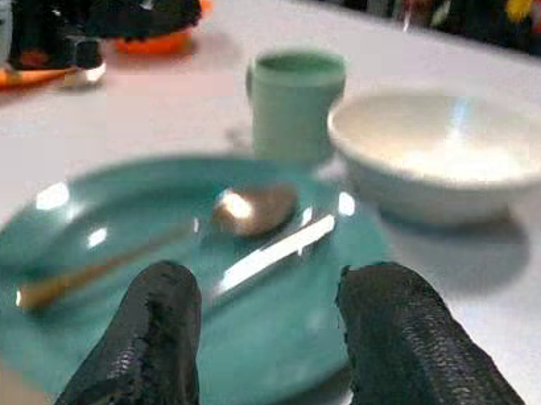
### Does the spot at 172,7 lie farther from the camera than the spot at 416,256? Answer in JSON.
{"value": false}

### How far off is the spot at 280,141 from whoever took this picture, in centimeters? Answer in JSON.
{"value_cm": 44.2}

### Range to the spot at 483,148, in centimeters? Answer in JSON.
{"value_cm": 41.2}

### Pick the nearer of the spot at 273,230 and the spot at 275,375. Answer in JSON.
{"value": "spot at 275,375"}

